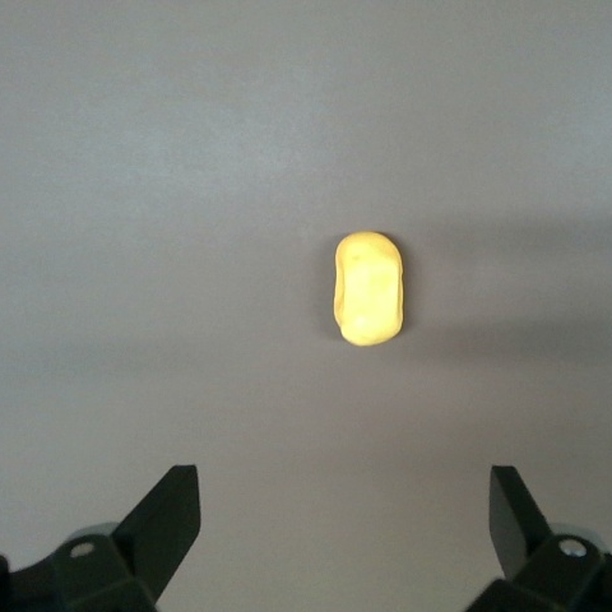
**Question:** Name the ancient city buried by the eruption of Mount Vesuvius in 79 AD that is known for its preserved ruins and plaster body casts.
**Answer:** Pompeii

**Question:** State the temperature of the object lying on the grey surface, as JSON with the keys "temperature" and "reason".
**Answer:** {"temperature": null, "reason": "The photo can't show how warm or cold the object is."}

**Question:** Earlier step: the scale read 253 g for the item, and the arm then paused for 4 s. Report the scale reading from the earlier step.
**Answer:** 253 g

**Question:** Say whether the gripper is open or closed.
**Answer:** Open, fingers wide apart

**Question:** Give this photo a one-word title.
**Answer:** Solitary

**Question:** How far would the fingers have to move in a straight line to touch the potato at (370, 288), in mm?
**Answer:** 217

